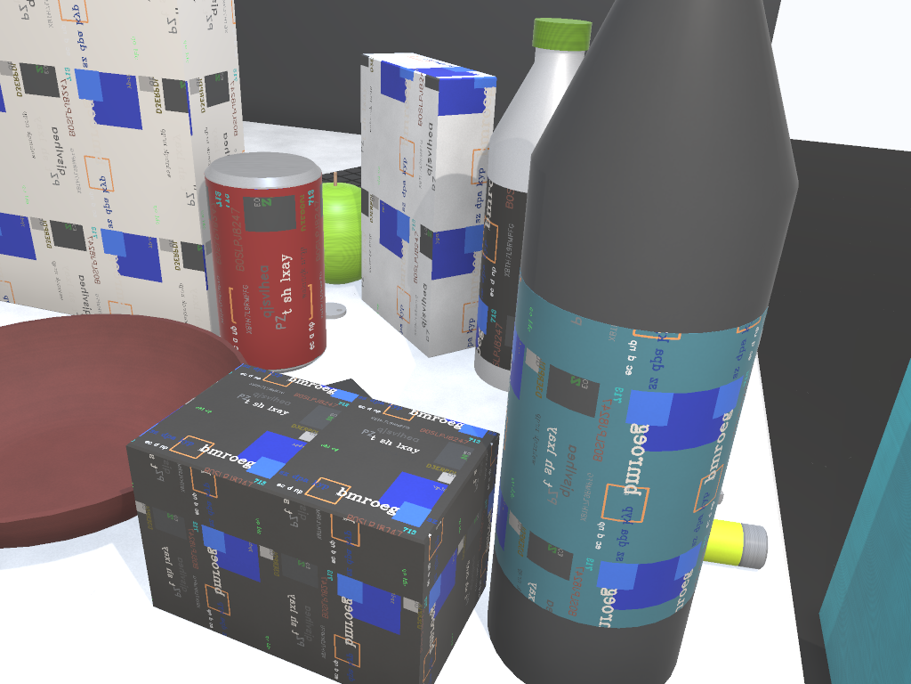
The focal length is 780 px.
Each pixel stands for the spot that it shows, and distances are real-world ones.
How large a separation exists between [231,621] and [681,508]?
0.560 ft

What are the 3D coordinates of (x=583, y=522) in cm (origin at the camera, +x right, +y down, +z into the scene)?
(4.0, 5.6, 24.4)

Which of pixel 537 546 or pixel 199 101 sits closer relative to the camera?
pixel 537 546

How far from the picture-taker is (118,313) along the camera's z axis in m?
0.522

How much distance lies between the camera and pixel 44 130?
1.563 ft

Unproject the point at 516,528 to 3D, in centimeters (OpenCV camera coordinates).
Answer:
(2.1, 6.4, 26.6)

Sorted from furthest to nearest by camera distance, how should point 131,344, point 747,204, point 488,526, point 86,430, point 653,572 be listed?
point 131,344 > point 86,430 > point 488,526 > point 653,572 > point 747,204

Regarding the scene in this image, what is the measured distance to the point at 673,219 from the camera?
0.196 metres

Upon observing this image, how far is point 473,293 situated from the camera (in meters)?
0.503

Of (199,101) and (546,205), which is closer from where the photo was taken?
(546,205)

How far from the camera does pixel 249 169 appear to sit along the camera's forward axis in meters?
0.437

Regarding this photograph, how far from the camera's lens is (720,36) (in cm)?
19.2

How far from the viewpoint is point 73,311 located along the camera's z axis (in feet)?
1.749

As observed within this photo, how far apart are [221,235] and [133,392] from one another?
0.099 m

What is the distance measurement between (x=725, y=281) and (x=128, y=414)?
1.091 feet

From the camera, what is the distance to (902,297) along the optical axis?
2.413m

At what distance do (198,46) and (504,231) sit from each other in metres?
0.203
